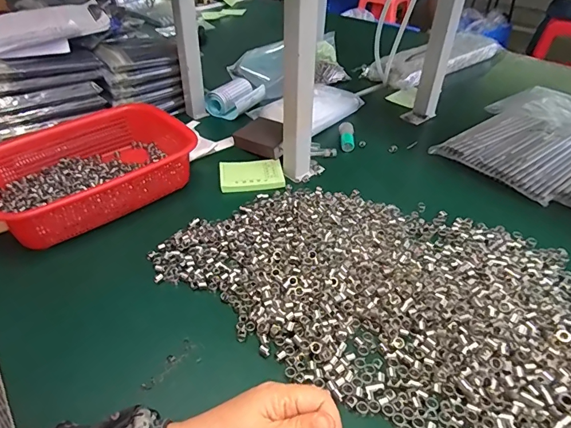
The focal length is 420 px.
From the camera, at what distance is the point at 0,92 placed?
0.626m

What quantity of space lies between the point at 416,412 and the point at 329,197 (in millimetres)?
299

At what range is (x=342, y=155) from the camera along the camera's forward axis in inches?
28.00

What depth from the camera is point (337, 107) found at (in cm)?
78.5

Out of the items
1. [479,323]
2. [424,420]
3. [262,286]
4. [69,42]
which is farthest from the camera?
[69,42]

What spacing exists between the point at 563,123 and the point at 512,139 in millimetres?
103

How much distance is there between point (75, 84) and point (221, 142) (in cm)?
27.2

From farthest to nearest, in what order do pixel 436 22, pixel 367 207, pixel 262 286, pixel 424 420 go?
pixel 436 22 > pixel 367 207 > pixel 262 286 > pixel 424 420

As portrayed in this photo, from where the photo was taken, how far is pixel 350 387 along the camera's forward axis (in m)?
0.372

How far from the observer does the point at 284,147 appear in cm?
65.4

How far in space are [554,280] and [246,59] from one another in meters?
0.780

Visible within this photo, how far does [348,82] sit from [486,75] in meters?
0.388

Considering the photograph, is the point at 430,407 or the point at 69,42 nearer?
the point at 430,407

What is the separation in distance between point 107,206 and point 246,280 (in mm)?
217

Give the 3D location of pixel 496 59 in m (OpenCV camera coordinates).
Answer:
(0.530, -0.389, 1.098)

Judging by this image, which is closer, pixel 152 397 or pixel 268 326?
pixel 152 397

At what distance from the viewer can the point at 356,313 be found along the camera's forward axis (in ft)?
1.422

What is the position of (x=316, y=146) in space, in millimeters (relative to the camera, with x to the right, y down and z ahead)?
(52, -114, 705)

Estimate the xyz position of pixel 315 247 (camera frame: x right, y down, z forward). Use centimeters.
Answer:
(3.5, 3.9, 49.1)

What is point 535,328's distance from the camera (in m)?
0.410

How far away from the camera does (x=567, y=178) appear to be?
63.7cm

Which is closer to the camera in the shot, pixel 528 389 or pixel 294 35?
pixel 528 389

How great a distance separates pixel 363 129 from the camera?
32.26 inches
